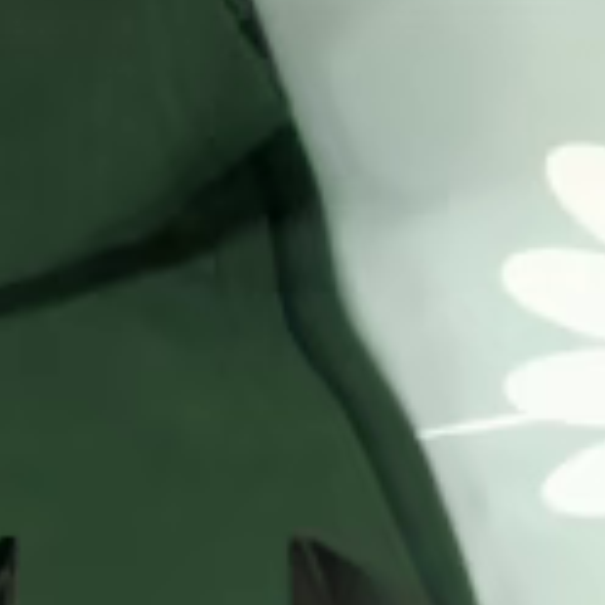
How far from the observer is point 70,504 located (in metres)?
0.262

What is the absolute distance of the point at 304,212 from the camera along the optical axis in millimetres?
222

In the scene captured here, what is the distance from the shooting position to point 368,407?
23.2 cm

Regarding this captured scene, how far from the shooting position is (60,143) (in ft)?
0.764

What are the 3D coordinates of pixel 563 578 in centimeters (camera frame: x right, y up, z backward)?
(5.2, -5.5, -23.1)

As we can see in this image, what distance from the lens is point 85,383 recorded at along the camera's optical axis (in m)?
0.250

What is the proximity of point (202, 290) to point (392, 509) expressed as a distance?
6.1 centimetres

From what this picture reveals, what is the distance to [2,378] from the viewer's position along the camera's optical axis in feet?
0.837

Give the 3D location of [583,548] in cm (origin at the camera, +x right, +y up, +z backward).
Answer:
(5.4, -4.9, -22.8)

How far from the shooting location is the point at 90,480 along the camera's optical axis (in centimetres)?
25.8

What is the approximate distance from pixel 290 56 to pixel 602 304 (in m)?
0.073

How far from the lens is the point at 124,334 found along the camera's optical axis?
243 mm

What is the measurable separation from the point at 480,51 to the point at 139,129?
0.224ft

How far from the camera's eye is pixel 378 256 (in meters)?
0.221

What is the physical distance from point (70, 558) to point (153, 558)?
0.022 meters

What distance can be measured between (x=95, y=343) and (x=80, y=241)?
0.93 inches

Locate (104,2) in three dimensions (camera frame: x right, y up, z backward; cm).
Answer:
(-3.9, 5.9, -22.1)

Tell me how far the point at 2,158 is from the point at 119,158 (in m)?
0.028
